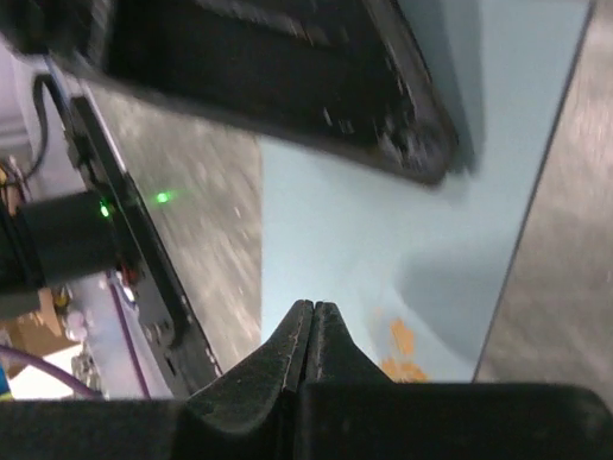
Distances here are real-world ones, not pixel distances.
the spot at (283,133) → the spot at (265,95) length = 9 millimetres
spatial distance the spot at (351,20) to the envelope at (359,190) = 60 millimetres
depth reading for the envelope at (359,190) = 161 millimetres
lens-to-spot at (265,95) distance = 116 millimetres
the spot at (536,90) z-depth = 105 millimetres
